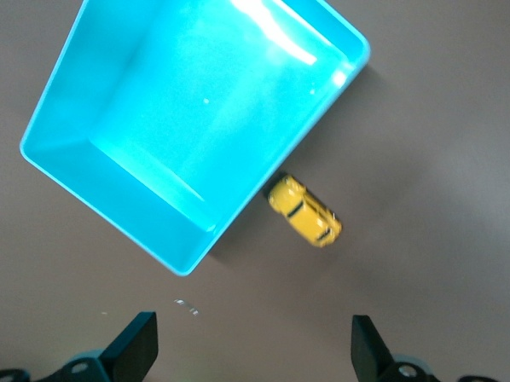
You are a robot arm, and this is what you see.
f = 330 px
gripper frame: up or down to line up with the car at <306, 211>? up
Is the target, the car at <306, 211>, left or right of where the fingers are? right
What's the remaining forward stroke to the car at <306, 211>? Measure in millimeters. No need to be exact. 260
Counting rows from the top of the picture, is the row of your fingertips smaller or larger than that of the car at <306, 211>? larger
